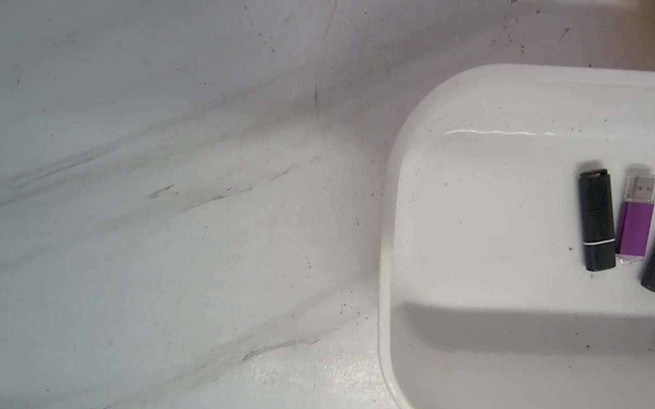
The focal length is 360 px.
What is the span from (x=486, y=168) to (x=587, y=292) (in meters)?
0.101

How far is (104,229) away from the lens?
0.774 ft

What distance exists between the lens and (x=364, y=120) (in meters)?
0.216

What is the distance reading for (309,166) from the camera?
0.221 metres

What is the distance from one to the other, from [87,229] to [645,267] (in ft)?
1.135

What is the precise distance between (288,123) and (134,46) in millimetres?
92

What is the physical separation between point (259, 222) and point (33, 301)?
14.6 cm

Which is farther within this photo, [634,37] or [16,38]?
[16,38]

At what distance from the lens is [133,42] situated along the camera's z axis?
228mm

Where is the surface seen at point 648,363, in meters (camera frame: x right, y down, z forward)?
(0.214, 0.099, 0.203)

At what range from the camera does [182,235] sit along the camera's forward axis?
0.759 ft

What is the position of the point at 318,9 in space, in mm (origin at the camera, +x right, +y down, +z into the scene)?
(-3, -101, 216)

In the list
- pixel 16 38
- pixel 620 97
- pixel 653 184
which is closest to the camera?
pixel 620 97

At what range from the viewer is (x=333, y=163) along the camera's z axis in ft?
0.720

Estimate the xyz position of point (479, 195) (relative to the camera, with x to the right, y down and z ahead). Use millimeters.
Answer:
(93, -5, 209)

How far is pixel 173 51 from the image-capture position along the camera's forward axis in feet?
0.741

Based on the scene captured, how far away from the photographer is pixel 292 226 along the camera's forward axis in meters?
0.224

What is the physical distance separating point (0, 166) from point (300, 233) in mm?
175

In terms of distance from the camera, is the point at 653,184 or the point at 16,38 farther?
the point at 16,38

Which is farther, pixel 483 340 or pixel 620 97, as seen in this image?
pixel 483 340

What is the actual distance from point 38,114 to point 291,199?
148 mm

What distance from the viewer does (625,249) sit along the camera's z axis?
0.641 feet

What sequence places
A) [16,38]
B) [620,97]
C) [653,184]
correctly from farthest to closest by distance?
[16,38]
[653,184]
[620,97]
